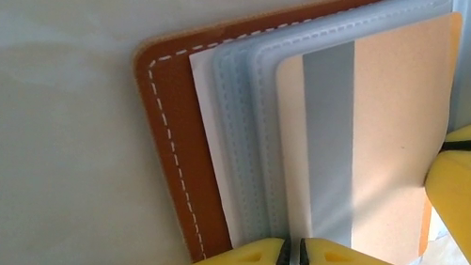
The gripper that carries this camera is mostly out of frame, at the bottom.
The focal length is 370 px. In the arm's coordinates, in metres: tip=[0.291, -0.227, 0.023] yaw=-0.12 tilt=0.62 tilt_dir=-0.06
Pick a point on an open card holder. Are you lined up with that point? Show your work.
Open card holder: pixel (179, 145)
Where the gripper would land if lowered vertically: (293, 254)
Error right in the image ≈ -0.024 m
Error up in the image ≈ 0.036 m
Image right, in the arm's axes = (cos(yaw), sin(yaw)) = (cos(-0.12), sin(-0.12)) = (0.993, -0.120)
Image up, in the arm's axes = (-sin(yaw), cos(yaw)) = (0.120, 0.993)
Move = error right × image right + error up × image up = -0.024 × (0.993, -0.120) + 0.036 × (0.120, 0.993) = (-0.020, 0.039) m
New position = tip + move = (0.291, -0.227) + (-0.020, 0.039) = (0.271, -0.188) m
Length of the move = √((-0.020)² + 0.039²) = 0.044 m
Lined up (within 0.02 m)? 0.044 ≥ 0.02, so no
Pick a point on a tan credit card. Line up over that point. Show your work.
Tan credit card: pixel (400, 135)
Where the gripper would land if lowered vertically: (293, 254)
Error right in the image ≈ 0.031 m
Error up in the image ≈ 0.026 m
Image right, in the arm's axes = (cos(yaw), sin(yaw)) = (cos(-0.12), sin(-0.12)) = (0.993, -0.120)
Image up, in the arm's axes = (-sin(yaw), cos(yaw)) = (0.120, 0.993)
Move = error right × image right + error up × image up = 0.031 × (0.993, -0.120) + 0.026 × (0.120, 0.993) = (0.034, 0.022) m
New position = tip + move = (0.291, -0.227) + (0.034, 0.022) = (0.325, -0.205) m
Length of the move = √(0.034² + 0.022²) = 0.040 m
Already lined up (within 0.02 m)? 0.040 ≥ 0.02, so no
